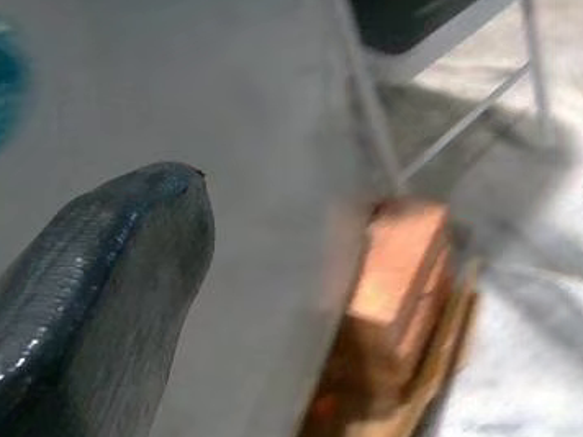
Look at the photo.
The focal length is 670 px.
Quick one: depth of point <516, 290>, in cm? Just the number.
99.6
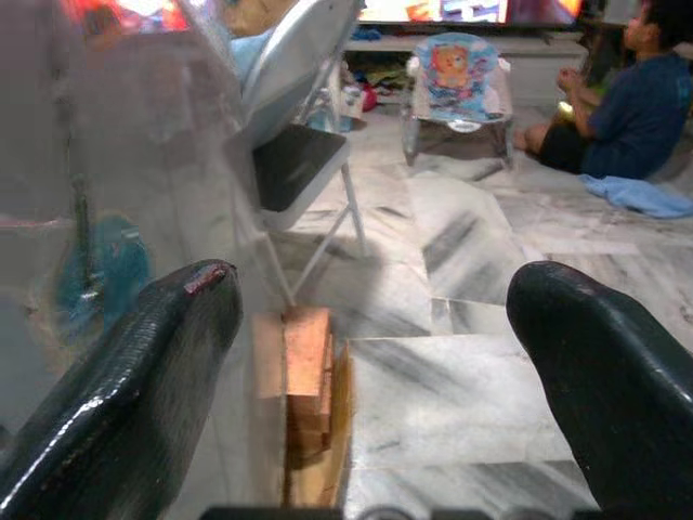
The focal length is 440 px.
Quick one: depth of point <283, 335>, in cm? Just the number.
80.8
